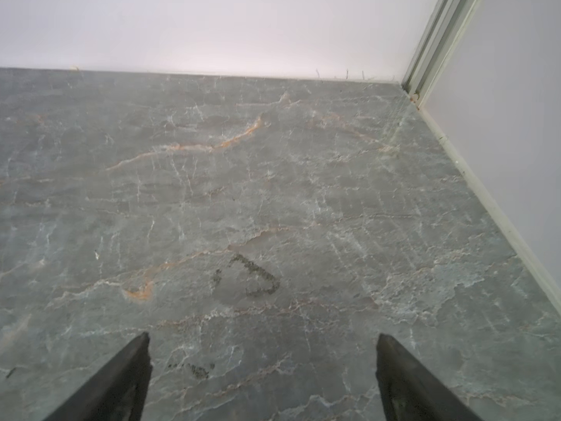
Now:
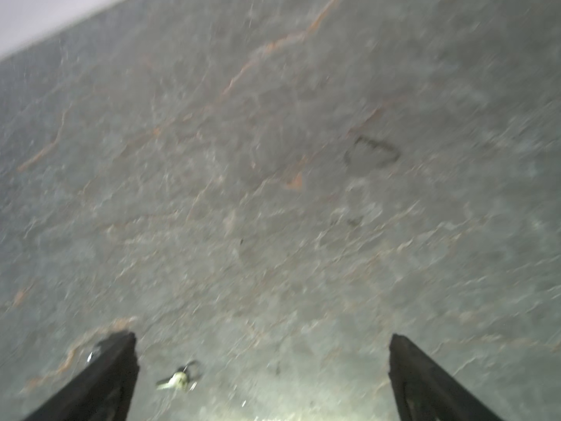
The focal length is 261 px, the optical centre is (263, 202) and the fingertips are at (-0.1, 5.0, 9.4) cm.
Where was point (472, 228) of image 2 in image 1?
[350, 411]
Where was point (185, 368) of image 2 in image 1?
out of view
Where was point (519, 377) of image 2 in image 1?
out of view
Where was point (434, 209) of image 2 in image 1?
[307, 370]
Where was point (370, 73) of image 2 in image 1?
[264, 197]
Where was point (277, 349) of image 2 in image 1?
out of view
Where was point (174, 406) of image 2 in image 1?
out of view
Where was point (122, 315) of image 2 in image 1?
out of view
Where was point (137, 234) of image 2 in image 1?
out of view
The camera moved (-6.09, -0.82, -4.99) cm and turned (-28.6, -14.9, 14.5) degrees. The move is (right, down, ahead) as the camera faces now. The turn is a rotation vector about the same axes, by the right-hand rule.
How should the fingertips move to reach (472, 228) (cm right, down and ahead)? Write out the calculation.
Match in image 1: (350, 411)
Lens distortion: small
Without the rotation = (350, 411) rotated by (28.6, 14.9, -14.5) degrees = (438, 231)
Disparity in x = 438 - 472 = -34 px
Pixels from centre = 438 - 263 = 175 px
Depth = (focal length * move right - pixels from centre * move ahead) / disparity = (261 * (-6.09) - 175 * (-4.99)) / (-34) = (-1589.49 - (-873.25)) / (-34) = -716.24 / (-34) = 21.1 cm
Right of the camera = (x - centre x) * depth / focal length = (472 - 263) * 21.1 / 261 = 16.9 cm
Down from the camera = (y - centre y) * depth / focal length = (228 - 202) * 21.1 / 261 = 2.1 cm
Offset = (right, down, depth) - fingertips = (16.9, 2.1, 21.1) - (-0.1, 5.0, 9.4) = (17.0, -2.9, 11.7) cm
Between the fingers? no
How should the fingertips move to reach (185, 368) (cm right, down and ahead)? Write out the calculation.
Match in image 1: out of view, so can't triangulate
Depth by eye ~ 26.0 cm
Right of the camera ~ -7.8 cm
Down from the camera ~ 15.5 cm
Offset = (right, down, depth) - fingertips = (-7.8, 15.5, 26.0) - (-0.1, 5.0, 9.4) = (-7.7, 10.5, 16.6) cm
Between the fingers? no
